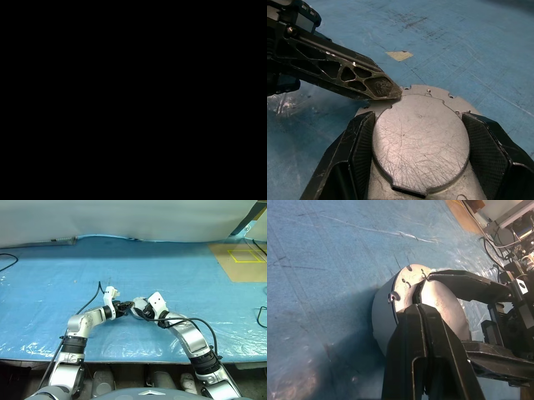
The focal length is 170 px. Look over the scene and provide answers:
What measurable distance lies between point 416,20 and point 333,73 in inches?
9.34

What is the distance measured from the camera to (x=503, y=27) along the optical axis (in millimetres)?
281

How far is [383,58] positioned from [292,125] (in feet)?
0.417

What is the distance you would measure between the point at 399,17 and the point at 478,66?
16.6 cm

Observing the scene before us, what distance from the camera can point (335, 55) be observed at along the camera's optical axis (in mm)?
91

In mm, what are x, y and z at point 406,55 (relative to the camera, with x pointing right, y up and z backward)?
(9, 59, -217)

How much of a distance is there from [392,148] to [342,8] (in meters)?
0.313

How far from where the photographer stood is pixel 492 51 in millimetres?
232

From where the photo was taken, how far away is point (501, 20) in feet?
0.981

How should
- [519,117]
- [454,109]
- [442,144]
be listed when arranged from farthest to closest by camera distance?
[519,117] > [454,109] > [442,144]

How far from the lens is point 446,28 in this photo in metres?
0.270

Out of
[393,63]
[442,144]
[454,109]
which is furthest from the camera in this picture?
[393,63]

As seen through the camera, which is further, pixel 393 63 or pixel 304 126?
pixel 393 63

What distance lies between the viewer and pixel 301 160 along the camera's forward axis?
0.412ft

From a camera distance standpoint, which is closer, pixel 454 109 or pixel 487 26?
pixel 454 109

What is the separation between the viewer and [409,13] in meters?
0.300

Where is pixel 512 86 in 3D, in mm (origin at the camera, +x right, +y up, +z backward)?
(131, 17, -189)

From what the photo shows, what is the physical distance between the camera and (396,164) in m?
0.081

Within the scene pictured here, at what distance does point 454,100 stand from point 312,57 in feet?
0.311

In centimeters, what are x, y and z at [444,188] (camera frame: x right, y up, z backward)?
(2.1, -4.1, -7.7)

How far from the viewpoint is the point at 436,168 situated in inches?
3.15

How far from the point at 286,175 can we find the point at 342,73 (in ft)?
0.293

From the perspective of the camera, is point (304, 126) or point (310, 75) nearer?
point (310, 75)
